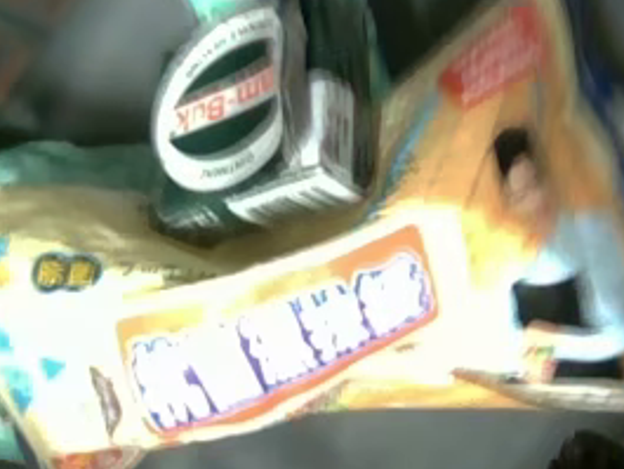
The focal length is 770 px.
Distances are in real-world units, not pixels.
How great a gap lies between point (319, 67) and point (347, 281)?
0.05 meters

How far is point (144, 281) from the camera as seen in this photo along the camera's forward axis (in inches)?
7.51

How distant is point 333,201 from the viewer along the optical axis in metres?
0.19

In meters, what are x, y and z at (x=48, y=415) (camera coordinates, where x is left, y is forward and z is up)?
(0.072, 0.201, -0.050)

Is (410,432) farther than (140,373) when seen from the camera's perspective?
Yes

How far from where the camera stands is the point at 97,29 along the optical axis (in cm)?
26.4

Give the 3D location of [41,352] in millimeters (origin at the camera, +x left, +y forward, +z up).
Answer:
(72, 196, -32)

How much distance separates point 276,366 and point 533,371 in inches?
2.94

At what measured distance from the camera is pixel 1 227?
0.650ft

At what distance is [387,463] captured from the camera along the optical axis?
284mm

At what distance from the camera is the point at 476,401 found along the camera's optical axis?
235 millimetres

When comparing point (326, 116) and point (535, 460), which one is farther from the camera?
point (535, 460)

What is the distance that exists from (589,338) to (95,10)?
18.8cm

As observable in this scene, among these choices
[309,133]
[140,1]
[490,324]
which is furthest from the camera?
[140,1]

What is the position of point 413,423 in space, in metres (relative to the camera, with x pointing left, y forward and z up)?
(-0.034, 0.282, -0.066)

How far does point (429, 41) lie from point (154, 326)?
0.13m

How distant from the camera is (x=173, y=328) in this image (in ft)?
0.62

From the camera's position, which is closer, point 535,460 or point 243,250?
point 243,250

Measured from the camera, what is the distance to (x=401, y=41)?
0.25 metres

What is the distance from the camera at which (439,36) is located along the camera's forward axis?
0.25 meters

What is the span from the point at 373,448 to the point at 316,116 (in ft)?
0.47

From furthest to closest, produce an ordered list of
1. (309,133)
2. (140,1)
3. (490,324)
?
(140,1)
(490,324)
(309,133)

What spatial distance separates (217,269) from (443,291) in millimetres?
55
